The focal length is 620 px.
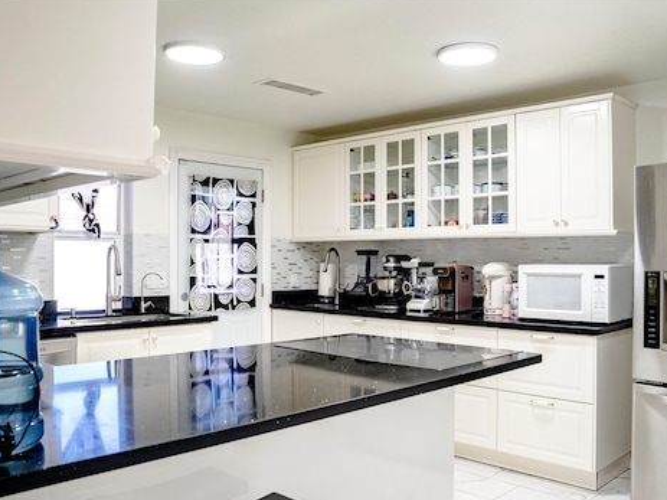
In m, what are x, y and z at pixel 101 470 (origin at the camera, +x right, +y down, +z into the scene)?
(-0.39, 0.37, 1.05)

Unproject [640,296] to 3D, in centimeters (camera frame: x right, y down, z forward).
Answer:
(149, 22, 302)

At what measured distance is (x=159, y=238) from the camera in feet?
14.8

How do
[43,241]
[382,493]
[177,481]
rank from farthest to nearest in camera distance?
[43,241]
[382,493]
[177,481]

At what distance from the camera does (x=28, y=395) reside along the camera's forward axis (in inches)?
43.2

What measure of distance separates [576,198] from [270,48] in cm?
195

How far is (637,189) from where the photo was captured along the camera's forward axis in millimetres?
3051

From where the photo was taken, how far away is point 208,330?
4152 millimetres

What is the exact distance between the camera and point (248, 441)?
159cm

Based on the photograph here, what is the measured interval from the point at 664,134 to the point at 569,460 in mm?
2017

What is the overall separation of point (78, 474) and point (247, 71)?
2.97 m

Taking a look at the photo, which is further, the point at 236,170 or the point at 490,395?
the point at 236,170

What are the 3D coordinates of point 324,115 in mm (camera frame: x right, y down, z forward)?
(-65, -1017, 4747)

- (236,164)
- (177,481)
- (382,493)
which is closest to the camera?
(177,481)

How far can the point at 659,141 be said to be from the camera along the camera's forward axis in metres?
3.78

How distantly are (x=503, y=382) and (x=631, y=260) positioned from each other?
3.66 ft

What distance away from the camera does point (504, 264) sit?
4085mm

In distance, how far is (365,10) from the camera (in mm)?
2740

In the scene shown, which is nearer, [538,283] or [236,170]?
[538,283]

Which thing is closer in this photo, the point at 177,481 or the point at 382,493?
the point at 177,481

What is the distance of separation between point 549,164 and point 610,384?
52.0 inches

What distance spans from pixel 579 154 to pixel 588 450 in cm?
167

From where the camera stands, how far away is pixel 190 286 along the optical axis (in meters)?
4.66
